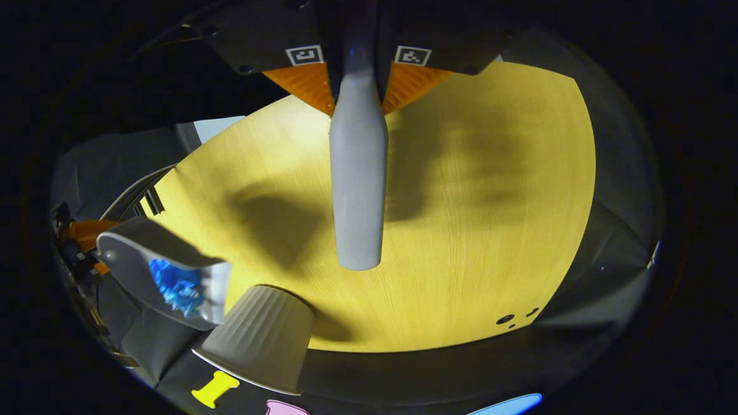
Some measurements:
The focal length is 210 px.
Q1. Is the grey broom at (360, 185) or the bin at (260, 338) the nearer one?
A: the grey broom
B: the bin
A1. A

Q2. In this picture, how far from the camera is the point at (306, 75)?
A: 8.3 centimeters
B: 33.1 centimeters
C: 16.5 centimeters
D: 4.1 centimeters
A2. A

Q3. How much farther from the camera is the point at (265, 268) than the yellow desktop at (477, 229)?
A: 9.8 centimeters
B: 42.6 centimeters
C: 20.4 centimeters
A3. A

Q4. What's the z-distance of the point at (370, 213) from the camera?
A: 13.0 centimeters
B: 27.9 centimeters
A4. A

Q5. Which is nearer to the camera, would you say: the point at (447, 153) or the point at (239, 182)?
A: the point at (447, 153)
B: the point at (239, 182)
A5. A

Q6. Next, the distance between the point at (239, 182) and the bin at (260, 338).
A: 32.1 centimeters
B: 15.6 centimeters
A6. A

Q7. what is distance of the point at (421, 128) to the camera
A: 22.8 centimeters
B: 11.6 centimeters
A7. A

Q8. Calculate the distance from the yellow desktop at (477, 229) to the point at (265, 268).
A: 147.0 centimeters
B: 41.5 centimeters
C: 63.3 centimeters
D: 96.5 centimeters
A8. B

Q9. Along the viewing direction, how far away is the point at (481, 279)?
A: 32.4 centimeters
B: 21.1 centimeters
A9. A

